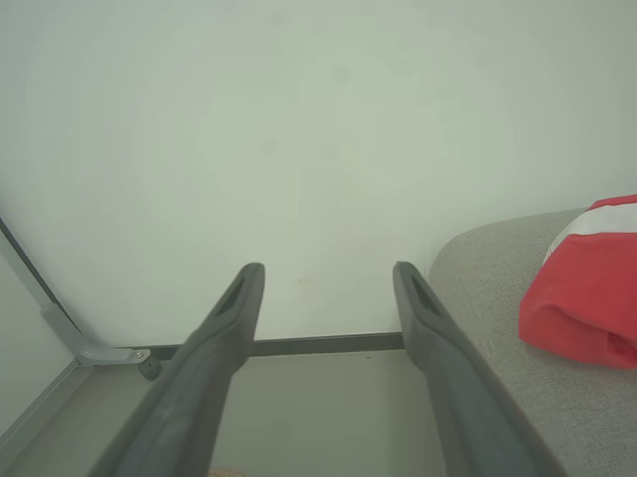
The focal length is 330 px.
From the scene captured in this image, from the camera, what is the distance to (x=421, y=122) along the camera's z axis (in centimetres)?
47.6

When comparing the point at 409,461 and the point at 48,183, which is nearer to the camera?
the point at 409,461

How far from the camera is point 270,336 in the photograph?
2.502ft

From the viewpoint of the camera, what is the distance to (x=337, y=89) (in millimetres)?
478

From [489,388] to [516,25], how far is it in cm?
50.2

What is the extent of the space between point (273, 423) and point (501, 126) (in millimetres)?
656

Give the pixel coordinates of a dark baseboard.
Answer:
(321, 346)

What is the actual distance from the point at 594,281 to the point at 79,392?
106.6 centimetres

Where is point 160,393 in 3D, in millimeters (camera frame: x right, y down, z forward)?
(-31, 31, 65)

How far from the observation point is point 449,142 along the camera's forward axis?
0.481m

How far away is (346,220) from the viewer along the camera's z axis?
22.93 inches

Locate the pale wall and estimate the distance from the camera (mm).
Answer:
[314,132], 515 mm

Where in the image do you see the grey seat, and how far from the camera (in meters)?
(613,418), 0.195 meters

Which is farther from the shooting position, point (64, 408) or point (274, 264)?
point (64, 408)

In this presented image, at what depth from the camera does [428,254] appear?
1.918 ft

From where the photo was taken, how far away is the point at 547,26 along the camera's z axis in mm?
387

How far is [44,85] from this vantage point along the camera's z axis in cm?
55.9

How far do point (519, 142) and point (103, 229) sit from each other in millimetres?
788

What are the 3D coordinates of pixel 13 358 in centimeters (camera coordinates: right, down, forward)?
(-65.5, 25.9, 71.0)

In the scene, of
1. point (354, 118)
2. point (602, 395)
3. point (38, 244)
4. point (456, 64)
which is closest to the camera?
point (602, 395)
